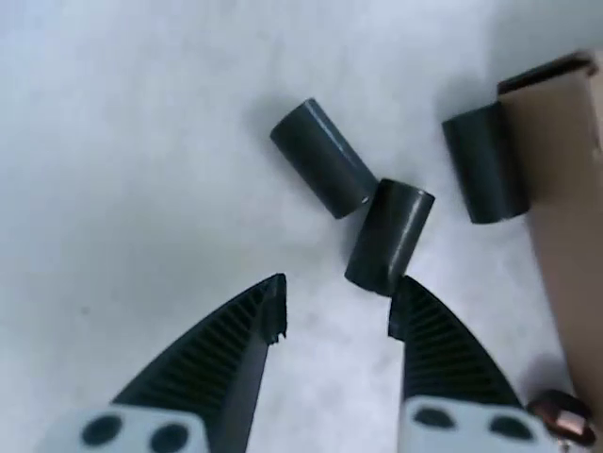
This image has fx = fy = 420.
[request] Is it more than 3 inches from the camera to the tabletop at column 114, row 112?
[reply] Yes
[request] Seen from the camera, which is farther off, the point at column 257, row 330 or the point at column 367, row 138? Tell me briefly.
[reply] the point at column 367, row 138
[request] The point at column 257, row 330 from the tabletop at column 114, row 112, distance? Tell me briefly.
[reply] Around 3.3 inches.
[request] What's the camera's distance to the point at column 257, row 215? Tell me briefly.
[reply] 5.6 inches.
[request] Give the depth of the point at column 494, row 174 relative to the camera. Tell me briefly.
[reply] Looks like 5.1 inches.
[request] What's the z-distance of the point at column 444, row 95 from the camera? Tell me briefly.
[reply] Somewhere near 5.5 inches.
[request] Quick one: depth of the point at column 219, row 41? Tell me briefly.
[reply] Maybe 5.3 inches.
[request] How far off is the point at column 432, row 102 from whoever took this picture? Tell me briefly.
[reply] Roughly 5.6 inches.
